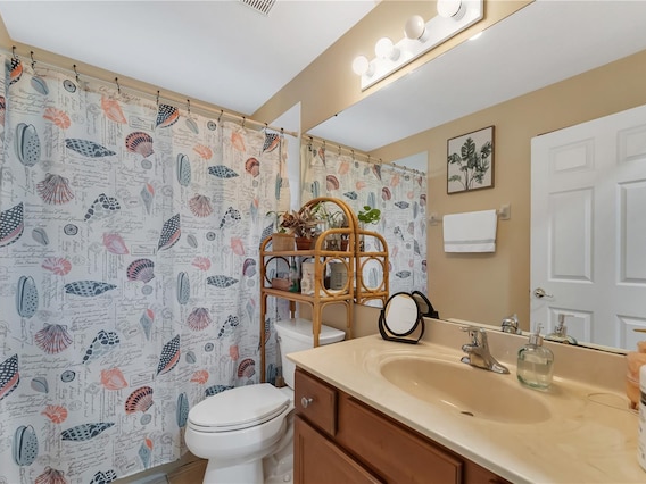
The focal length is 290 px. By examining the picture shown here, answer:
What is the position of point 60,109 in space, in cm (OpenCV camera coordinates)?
(-121, -61, 137)

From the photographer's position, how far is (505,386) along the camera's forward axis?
0.82 m

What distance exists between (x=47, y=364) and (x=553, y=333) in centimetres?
200

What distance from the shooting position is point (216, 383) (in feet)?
5.64

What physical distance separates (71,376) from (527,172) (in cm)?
206

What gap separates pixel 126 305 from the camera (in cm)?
149

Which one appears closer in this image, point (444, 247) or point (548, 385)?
point (548, 385)

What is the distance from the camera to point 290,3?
55.1 inches

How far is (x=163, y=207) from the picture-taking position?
1584mm

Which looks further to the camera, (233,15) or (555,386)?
(233,15)

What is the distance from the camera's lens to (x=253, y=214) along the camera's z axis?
6.01 feet

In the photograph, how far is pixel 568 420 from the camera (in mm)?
631

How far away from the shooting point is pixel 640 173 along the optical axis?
71 centimetres

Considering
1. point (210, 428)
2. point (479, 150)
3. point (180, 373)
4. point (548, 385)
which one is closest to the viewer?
point (548, 385)

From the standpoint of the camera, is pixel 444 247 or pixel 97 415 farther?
pixel 97 415

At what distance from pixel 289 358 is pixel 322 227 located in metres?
0.80

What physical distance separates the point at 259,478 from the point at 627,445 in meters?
1.39

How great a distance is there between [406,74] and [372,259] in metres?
0.84

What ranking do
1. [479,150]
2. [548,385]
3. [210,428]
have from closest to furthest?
[548,385] → [479,150] → [210,428]

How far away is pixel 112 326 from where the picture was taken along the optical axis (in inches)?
57.4

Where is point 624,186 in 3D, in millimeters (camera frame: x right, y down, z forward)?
(768, -140, 734)

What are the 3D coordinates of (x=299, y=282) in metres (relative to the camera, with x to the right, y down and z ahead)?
(-0.13, 0.23, 1.65)

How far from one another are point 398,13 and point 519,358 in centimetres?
145
